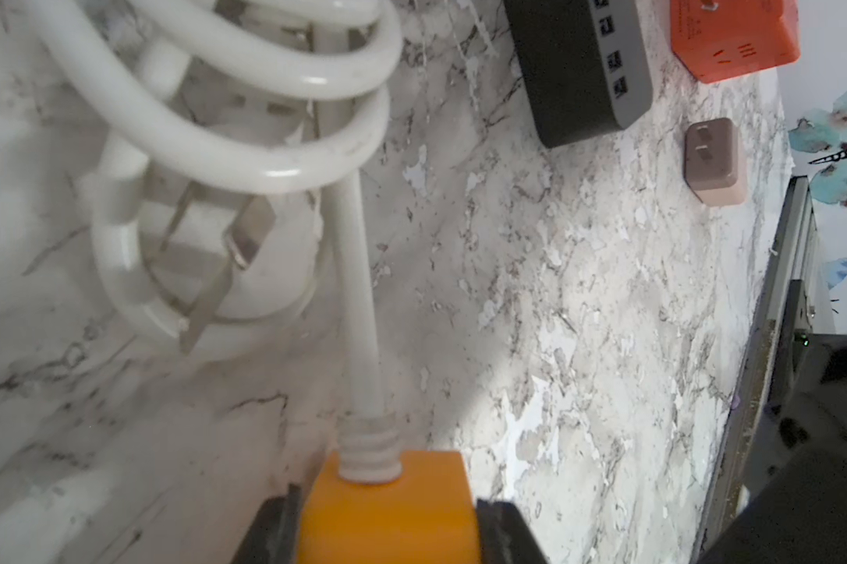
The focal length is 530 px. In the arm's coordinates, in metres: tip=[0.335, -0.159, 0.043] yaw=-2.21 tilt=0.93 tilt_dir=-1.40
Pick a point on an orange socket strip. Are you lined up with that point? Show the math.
Orange socket strip: at (388, 562)
Spot straight below the gripper: (283, 483)
Offset right in the image ≈ -0.013 m (measured in the arm's xy plane; from this camera angle, the point appears right of the landing spot)
Offset up in the image ≈ 0.002 m
Image right, in the arm's axes = (cos(yaw), sin(yaw)) = (cos(-2.21), sin(-2.21)) = (-0.597, -0.803)
Image up, in the arm's axes = (-sin(yaw), cos(yaw)) = (0.803, -0.597)
Move = offset right × image right + offset up × image up = -0.013 × (-0.597, -0.803) + 0.002 × (0.803, -0.597) = (0.009, 0.009) m
Target = tip + move = (0.335, -0.159) + (0.009, 0.009) = (0.344, -0.150) m
Distance to move = √(0.009² + 0.009²) = 0.013 m
Lined up (within 0.02 m)? 0.013 < 0.02, so yes
